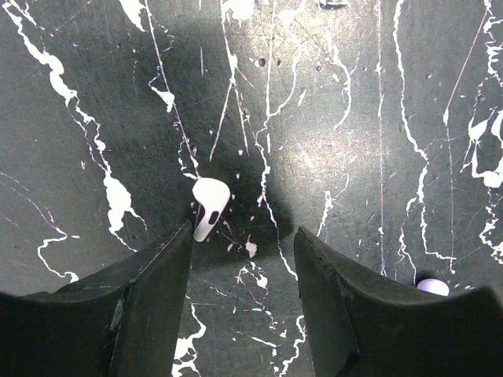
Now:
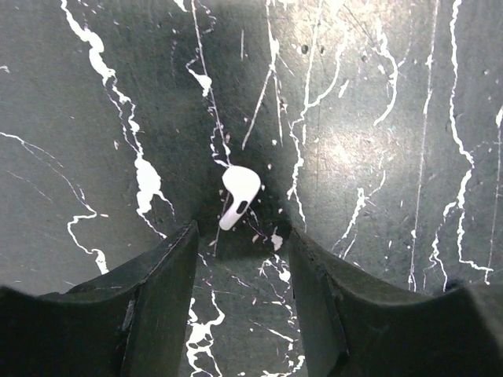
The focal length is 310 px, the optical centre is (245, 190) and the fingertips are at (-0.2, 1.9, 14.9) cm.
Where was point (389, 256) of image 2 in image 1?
[360, 254]
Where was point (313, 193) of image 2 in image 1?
[282, 199]
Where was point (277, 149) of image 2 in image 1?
[243, 159]
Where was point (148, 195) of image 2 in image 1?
[120, 213]
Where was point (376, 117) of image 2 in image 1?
[334, 122]
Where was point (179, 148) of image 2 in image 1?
[147, 164]
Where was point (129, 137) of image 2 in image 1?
[96, 157]
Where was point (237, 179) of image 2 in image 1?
[207, 191]
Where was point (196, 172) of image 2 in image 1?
[165, 186]
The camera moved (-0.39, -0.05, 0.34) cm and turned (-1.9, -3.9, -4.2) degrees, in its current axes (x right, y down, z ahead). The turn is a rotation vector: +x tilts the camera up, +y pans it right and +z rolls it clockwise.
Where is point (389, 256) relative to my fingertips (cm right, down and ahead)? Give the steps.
Match in image 1: (360, 254)
Lens distortion: small
With the camera's turn undone = (360, 254) rotated by (1.9, 3.9, 4.2) degrees = (379, 254)
Disparity in x = 379 - 389 = -10 px
Pixels from centre = 379 - 245 = 134 px
Depth = (focal length × move right - pixels from centre × move ahead) / disparity = (310 × (-0.39) - 134 × 0.34) / (-10) = (-120.9 - 45.56) / (-10) = -166.46 / (-10) = 16.6 cm
Right of the camera = (x - centre x) × depth / focal length = (389 - 245) × 16.6 / 310 = 7.7 cm
Down from the camera = (y - centre y) × depth / focal length = (256 - 190) × 16.6 / 310 = 3.5 cm
Offset = (right, down, depth) - fingertips = (7.7, 3.5, 16.6) - (-0.2, 1.9, 14.9) = (7.9, 1.6, 1.7) cm
Between the fingers? no
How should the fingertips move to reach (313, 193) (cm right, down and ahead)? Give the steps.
Match in image 1: (282, 199)
Lens distortion: small
With the camera's turn undone = (282, 199) rotated by (1.9, 3.9, 4.2) degrees = (303, 192)
Disparity in x = 303 - 313 = -10 px
Pixels from centre = 303 - 245 = 58 px
Depth = (focal length × move right - pixels from centre × move ahead) / disparity = (310 × (-0.39) - 58 × 0.34) / (-10) = (-120.9 - 19.72) / (-10) = -140.62 / (-10) = 14.1 cm
Right of the camera = (x - centre x) × depth / focal length = (313 - 245) × 14.1 / 310 = 3.1 cm
Down from the camera = (y - centre y) × depth / focal length = (193 - 190) × 14.1 / 310 = 0.1 cm
Offset = (right, down, depth) - fingertips = (3.1, 0.1, 14.1) - (-0.2, 1.9, 14.9) = (3.3, -1.8, -0.8) cm
Between the fingers? maybe
